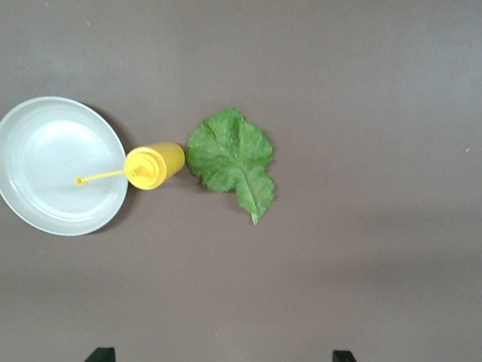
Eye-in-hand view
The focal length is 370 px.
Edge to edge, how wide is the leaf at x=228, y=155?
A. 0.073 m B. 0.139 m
B.
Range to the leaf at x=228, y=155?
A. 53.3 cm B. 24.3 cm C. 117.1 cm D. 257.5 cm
A.
